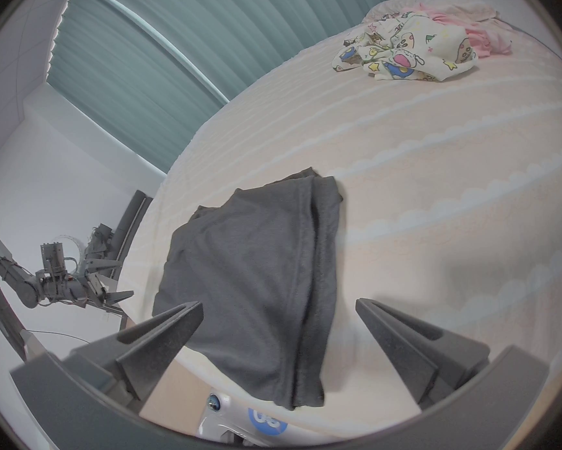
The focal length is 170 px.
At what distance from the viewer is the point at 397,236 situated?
0.116m

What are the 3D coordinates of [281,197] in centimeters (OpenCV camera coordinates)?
(0.1, -2.8, 17.3)

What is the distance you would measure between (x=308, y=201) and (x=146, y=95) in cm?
217.9

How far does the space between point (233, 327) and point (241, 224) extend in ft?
0.356

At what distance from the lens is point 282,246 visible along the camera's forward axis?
0.498 feet

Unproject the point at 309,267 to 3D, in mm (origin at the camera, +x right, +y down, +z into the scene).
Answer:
(23, 34, 132)

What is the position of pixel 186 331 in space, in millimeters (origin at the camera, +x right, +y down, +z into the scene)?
(-48, 55, 70)

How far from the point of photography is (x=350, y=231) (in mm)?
142

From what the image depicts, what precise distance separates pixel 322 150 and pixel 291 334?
0.684 ft

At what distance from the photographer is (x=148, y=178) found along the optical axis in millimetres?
1929

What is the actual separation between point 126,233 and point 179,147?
4.210 feet

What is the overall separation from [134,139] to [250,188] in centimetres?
251.9

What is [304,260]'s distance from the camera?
0.136 m

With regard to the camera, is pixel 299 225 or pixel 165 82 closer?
pixel 299 225

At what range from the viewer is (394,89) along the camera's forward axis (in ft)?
0.583

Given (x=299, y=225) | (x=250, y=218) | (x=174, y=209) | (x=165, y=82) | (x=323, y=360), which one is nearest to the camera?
(x=323, y=360)

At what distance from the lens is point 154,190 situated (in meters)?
1.992

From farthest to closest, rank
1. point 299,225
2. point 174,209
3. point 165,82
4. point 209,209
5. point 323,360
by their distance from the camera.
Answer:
1. point 165,82
2. point 174,209
3. point 209,209
4. point 299,225
5. point 323,360

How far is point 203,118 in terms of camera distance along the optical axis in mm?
1486

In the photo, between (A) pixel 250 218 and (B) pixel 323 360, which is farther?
(A) pixel 250 218

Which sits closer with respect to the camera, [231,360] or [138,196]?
[231,360]

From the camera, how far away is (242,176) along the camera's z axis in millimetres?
299

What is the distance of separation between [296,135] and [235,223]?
18.0 centimetres
